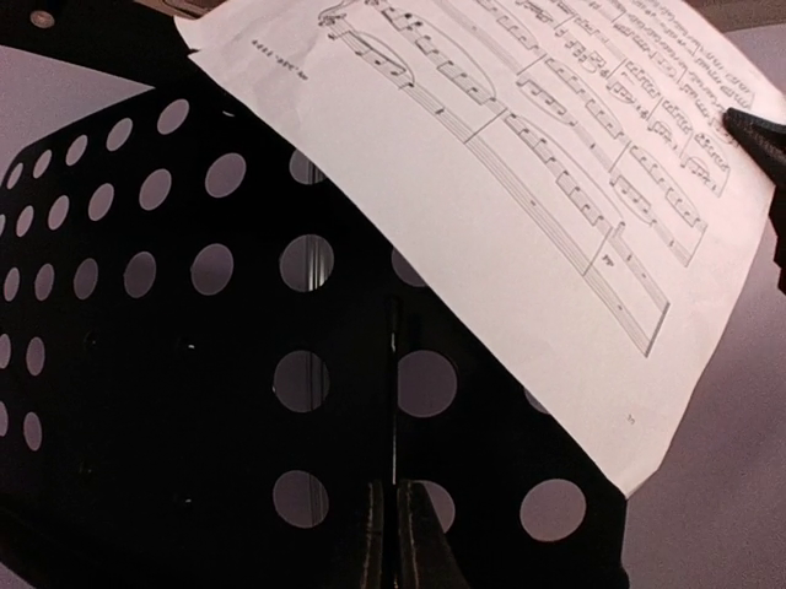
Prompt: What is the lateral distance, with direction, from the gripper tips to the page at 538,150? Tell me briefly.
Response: Close to 6.1 centimetres right.

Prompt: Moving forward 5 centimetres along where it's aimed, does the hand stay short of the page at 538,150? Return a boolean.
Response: True

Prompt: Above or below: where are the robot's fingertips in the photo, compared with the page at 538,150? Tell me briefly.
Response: The robot's fingertips appear below the page at 538,150 in the photo.

